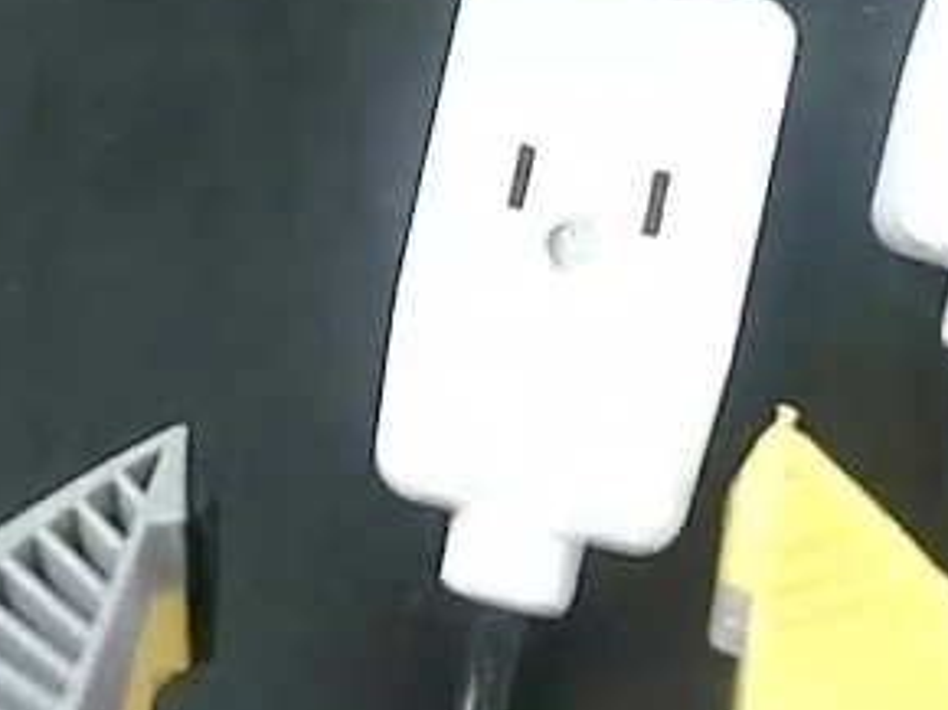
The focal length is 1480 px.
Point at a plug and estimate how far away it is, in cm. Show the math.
Position in the image: (586, 224)
Edge pixels: (403, 255), (736, 324)
Size in the image = sqrt((736 - 403)^2 + (324 - 255)^2) = 340 px
True size ≈ 2.9 cm
Distance from the camera = focal length * true size / size in the image = 1480 * 2.9 / 340 = 12.6 cm
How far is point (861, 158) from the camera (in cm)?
14.3
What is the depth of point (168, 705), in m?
0.151
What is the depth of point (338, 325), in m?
0.151
